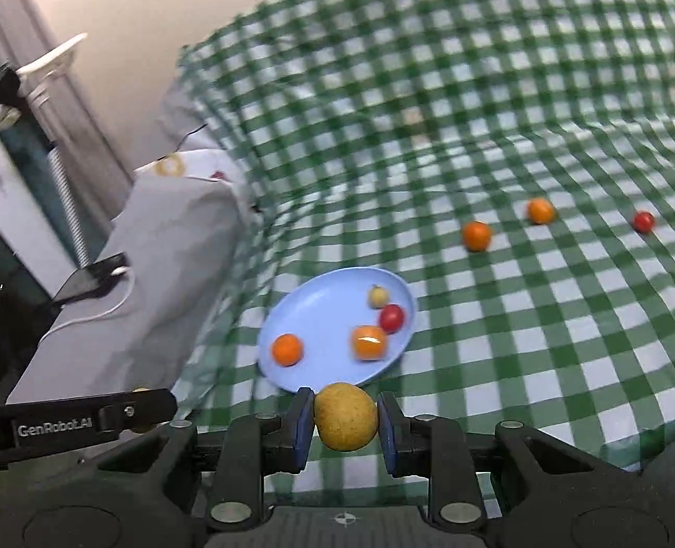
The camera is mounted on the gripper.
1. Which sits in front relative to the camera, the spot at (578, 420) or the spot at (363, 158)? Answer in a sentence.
Of the spot at (578, 420) and the spot at (363, 158), the lower depth value goes to the spot at (578, 420).
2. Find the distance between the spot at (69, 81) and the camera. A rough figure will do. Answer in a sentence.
The estimated depth of the spot at (69, 81) from the camera is 0.85 metres.
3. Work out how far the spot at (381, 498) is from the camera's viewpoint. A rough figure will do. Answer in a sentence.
From the viewpoint of this photo, the spot at (381, 498) is 0.30 metres away.
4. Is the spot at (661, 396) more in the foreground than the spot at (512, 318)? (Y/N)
Y
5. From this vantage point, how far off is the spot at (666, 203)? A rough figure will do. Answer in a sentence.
The spot at (666, 203) is at a depth of 0.40 metres.
